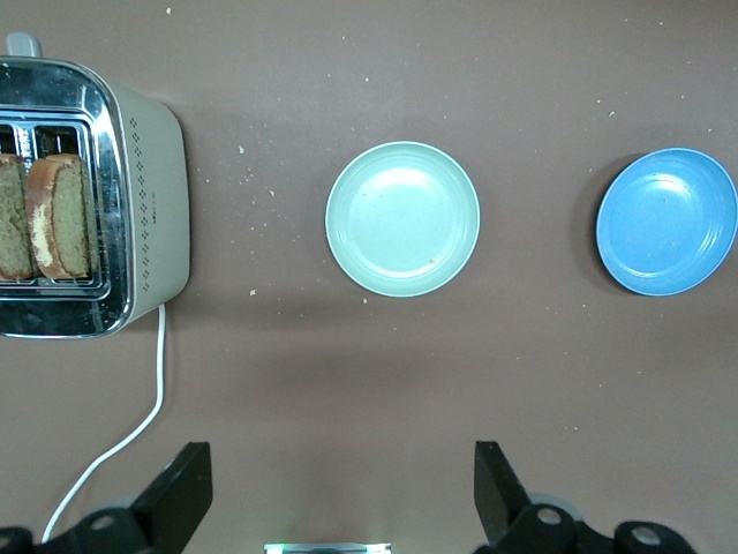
Input: The spot at pixel (579, 47) or the spot at pixel (451, 533), which one's closer? Answer in a sentence.
Output: In the comparison between the spot at pixel (451, 533) and the spot at pixel (579, 47), the closer to the camera is the spot at pixel (579, 47).
Input: The spot at pixel (136, 294) or the spot at pixel (266, 496), which one's closer? Answer in a sentence.
Output: In the comparison between the spot at pixel (266, 496) and the spot at pixel (136, 294), the closer to the camera is the spot at pixel (136, 294).
Input: How far back from the lens is the spot at pixel (589, 504)? Answer in a sentence.
Output: The range from the camera to the spot at pixel (589, 504) is 27.6 inches.
Input: Compute the norm of the vector from the spot at pixel (589, 504) to the spot at pixel (136, 294). Answer in a sentence.
Output: As the crow flies, the spot at pixel (589, 504) to the spot at pixel (136, 294) is 28.3 inches.
